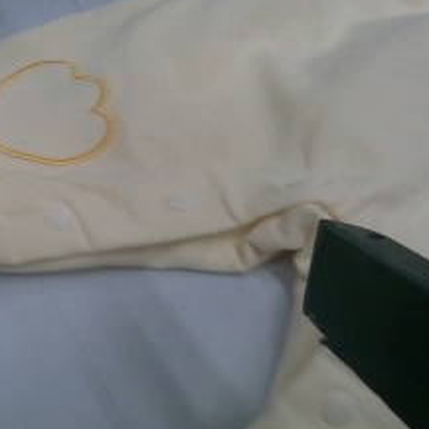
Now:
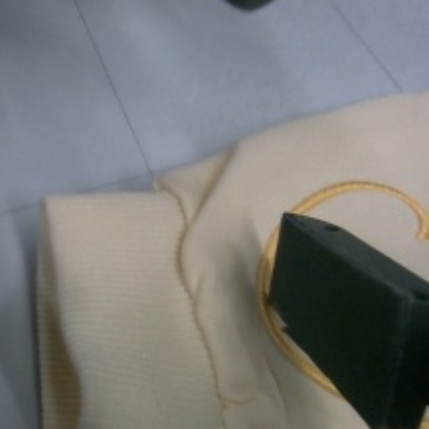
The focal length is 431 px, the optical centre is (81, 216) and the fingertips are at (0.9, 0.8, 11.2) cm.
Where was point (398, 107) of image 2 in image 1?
[67, 20]
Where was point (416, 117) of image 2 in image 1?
[80, 24]
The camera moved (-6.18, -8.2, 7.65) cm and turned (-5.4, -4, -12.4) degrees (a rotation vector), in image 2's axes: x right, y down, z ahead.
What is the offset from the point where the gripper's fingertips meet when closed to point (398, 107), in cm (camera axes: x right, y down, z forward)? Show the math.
In image 1: (67, 20)
Lens distortion: small
Corrected for the turn = (67, 20) rotated by (5.4, 4, 12.4) degrees = (146, -27)
Disparity in x = 146 - 398 = -252 px
Pixels from centre = 146 - 81 = 65 px
Depth = (focal length · move right - pixels from centre · move ahead) / disparity = (431 · (-6.18) - 65 · 7.65) / (-252) = (-2663.58 - 497.25) / (-252) = -3160.83 / (-252) = 12.5 cm
Right of the camera = (x - centre x) · depth / focal length = (398 - 81) · 12.5 / 431 = 9.2 cm
Down from the camera = (y - centre y) · depth / focal length = (107 - 216) · 12.5 / 431 = -3.2 cm
From the fingertips = (right, down, depth) - fingertips = (9.2, -3.2, 12.5) - (0.9, 0.8, 11.2) = (8.3, -4.0, 1.3) cm
If I closed now, would that point be between the fingertips? no
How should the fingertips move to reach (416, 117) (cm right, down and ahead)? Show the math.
In image 1: (80, 24)
Lens distortion: small
Corrected for the turn = (80, 24) rotated by (5.4, 4, 12.4) degrees = (159, -20)
Disparity in x = 159 - 416 = -257 px
Pixels from centre = 159 - 81 = 78 px
Depth = (focal length · move right - pixels from centre · move ahead) / disparity = (431 · (-6.18) - 78 · 7.65) / (-257) = (-2663.58 - 596.7) / (-257) = -3260.28 / (-257) = 12.7 cm
Right of the camera = (x - centre x) · depth / focal length = (416 - 81) · 12.7 / 431 = 9.9 cm
Down from the camera = (y - centre y) · depth / focal length = (117 - 216) · 12.7 / 431 = -2.9 cm
From the fingertips = (right, down, depth) - fingertips = (9.9, -2.9, 12.7) - (0.9, 0.8, 11.2) = (9.0, -3.7, 1.5) cm
If I closed now, would that point be between the fingertips? no
